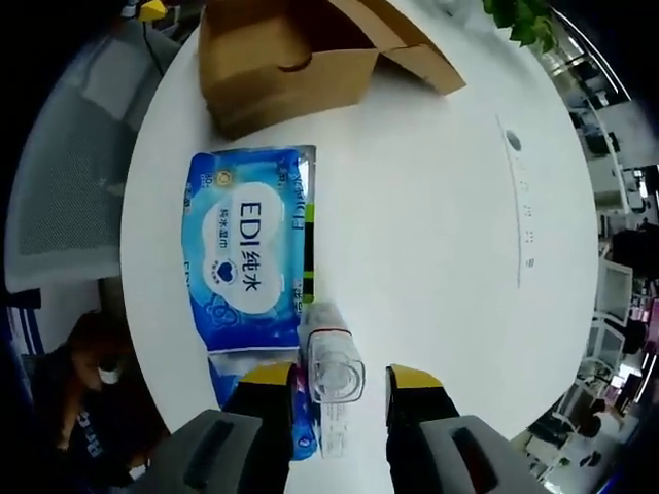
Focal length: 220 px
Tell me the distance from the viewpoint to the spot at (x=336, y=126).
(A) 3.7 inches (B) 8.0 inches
(B)
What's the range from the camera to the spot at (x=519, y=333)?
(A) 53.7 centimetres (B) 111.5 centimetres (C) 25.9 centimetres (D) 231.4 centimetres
(C)
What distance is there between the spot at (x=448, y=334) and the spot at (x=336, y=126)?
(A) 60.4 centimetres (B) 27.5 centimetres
(B)
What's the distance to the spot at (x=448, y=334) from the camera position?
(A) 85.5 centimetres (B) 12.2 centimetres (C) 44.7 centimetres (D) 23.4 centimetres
(D)
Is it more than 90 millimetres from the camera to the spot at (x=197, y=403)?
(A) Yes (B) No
(A)
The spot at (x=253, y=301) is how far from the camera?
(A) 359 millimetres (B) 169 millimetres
(B)
